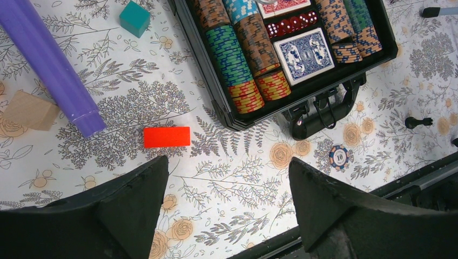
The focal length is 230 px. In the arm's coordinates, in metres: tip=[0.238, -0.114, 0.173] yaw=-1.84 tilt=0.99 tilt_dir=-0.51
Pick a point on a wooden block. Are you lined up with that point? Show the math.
Wooden block: at (31, 111)
Going straight down, the gripper lands at: (184, 155)
Offset right in the image ≈ -0.154 m
Offset up in the image ≈ 0.043 m
Image right, in the arm's axes = (cos(yaw), sin(yaw)) = (cos(-1.84), sin(-1.84)) = (-0.266, -0.964)
Image up, in the arm's axes = (-sin(yaw), cos(yaw)) = (0.964, -0.266)
Move = offset right × image right + offset up × image up = -0.154 × (-0.266, -0.964) + 0.043 × (0.964, -0.266) = (0.082, 0.137) m
Goal = tip + move = (0.238, -0.114) + (0.082, 0.137) = (0.320, 0.023) m
Distance to move = √(0.082² + 0.137²) = 0.160 m
Lined up (within 0.02 m)? 0.160 ≥ 0.02, so no
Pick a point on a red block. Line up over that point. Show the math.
Red block: at (161, 137)
Going straight down, the gripper lands at: (184, 155)
Offset right in the image ≈ -0.031 m
Offset up in the image ≈ 0.022 m
Image right, in the arm's axes = (cos(yaw), sin(yaw)) = (cos(-1.84), sin(-1.84)) = (-0.266, -0.964)
Image up, in the arm's axes = (-sin(yaw), cos(yaw)) = (0.964, -0.266)
Move = offset right × image right + offset up × image up = -0.031 × (-0.266, -0.964) + 0.022 × (0.964, -0.266) = (0.029, 0.024) m
Goal = tip + move = (0.238, -0.114) + (0.029, 0.024) = (0.267, -0.090) m
Distance to move = √(0.029² + 0.024²) = 0.038 m
Lined up before moving (within 0.02 m)? 0.038 ≥ 0.02, so no
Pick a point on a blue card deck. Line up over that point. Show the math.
Blue card deck: at (302, 49)
Going straight down, the gripper lands at: (184, 155)
Offset right in the image ≈ 0.164 m
Offset up in the image ≈ 0.153 m
Image right, in the arm's axes = (cos(yaw), sin(yaw)) = (cos(-1.84), sin(-1.84)) = (-0.266, -0.964)
Image up, in the arm's axes = (-sin(yaw), cos(yaw)) = (0.964, -0.266)
Move = offset right × image right + offset up × image up = 0.164 × (-0.266, -0.964) + 0.153 × (0.964, -0.266) = (0.104, -0.199) m
Goal = tip + move = (0.238, -0.114) + (0.104, -0.199) = (0.342, -0.313) m
Distance to move = √(0.104² + (-0.199)²) = 0.225 m
Lined up before moving (within 0.02 m)? 0.225 ≥ 0.02, so no
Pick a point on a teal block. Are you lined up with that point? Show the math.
Teal block: at (134, 16)
Going straight down, the gripper lands at: (184, 155)
Offset right in the image ≈ -0.065 m
Offset up in the image ≈ 0.158 m
Image right, in the arm's axes = (cos(yaw), sin(yaw)) = (cos(-1.84), sin(-1.84)) = (-0.266, -0.964)
Image up, in the arm's axes = (-sin(yaw), cos(yaw)) = (0.964, -0.266)
Move = offset right × image right + offset up × image up = -0.065 × (-0.266, -0.964) + 0.158 × (0.964, -0.266) = (0.170, 0.021) m
Goal = tip + move = (0.238, -0.114) + (0.170, 0.021) = (0.408, -0.093) m
Distance to move = √(0.170² + 0.021²) = 0.171 m
Lined up (within 0.02 m)? 0.171 ≥ 0.02, so no
